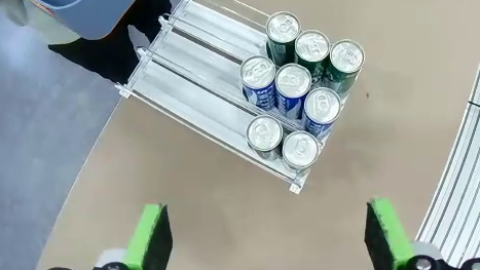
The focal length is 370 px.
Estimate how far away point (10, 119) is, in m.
1.597
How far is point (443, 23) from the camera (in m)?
0.693
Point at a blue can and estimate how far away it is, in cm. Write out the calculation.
Position in the image: (257, 70)
Opposite edges: (242, 82), (273, 82)
Apparent size = 273 − 242 = 31 px
True size ≈ 4.5 cm
Distance = focal length × true size ÷ apparent size = 370 × 4.5 ÷ 31 = 53.7 cm
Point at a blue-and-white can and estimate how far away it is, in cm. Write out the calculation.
Position in the image: (323, 106)
Opposite edges: (306, 101), (335, 120)
Apparent size = √((335 − 306)² + (120 − 101)²) = 35 px
True size ≈ 4.8 cm
Distance = focal length × true size ÷ apparent size = 370 × 4.8 ÷ 35 = 50.7 cm
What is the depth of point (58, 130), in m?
1.573
